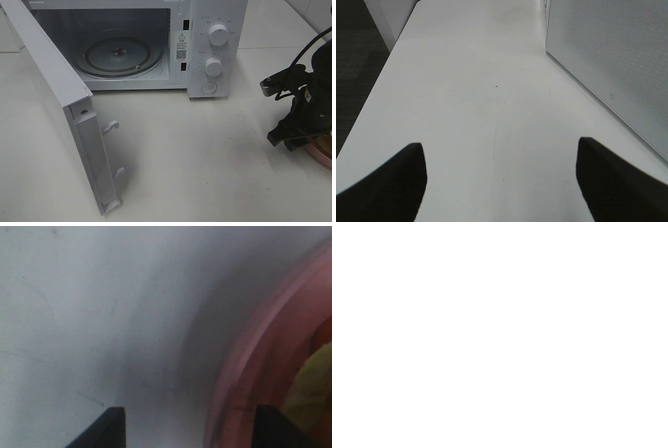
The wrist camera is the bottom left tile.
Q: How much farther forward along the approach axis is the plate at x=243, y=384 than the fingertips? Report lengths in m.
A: About 0.016 meters
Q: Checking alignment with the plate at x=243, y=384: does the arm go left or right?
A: Right
